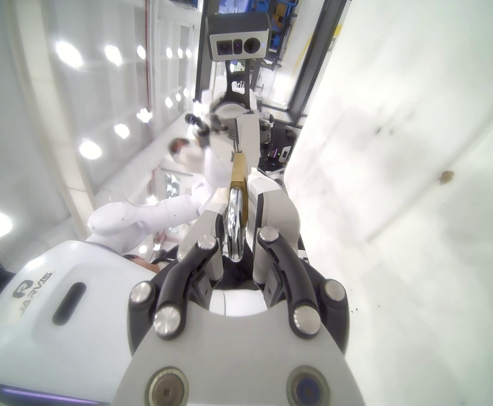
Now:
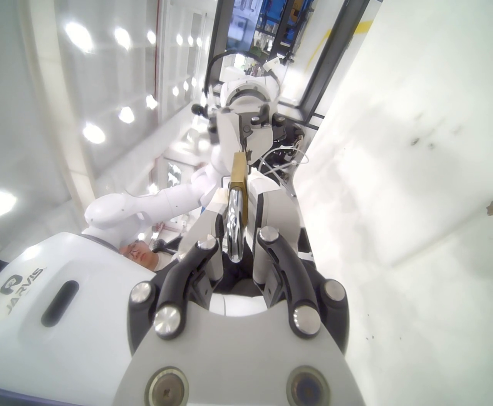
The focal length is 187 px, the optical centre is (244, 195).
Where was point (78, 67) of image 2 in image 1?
[71, 85]
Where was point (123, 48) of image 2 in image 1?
[114, 64]
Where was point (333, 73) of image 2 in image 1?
[318, 75]
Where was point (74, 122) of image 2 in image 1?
[69, 140]
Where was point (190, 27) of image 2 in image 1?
[178, 40]
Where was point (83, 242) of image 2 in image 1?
[88, 247]
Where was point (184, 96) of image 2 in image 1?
[177, 107]
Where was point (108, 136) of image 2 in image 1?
[104, 151]
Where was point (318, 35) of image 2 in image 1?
[303, 39]
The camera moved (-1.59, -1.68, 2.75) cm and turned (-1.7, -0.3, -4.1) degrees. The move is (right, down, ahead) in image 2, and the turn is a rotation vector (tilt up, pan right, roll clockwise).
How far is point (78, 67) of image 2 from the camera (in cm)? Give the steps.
Same point in image 1: (71, 85)
Lens distortion: too large to triangulate
Estimated depth ≈ 291.3 cm
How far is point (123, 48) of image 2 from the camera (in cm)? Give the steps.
Same point in image 1: (114, 64)
Lens distortion: too large to triangulate
Estimated depth ≈ 355.4 cm
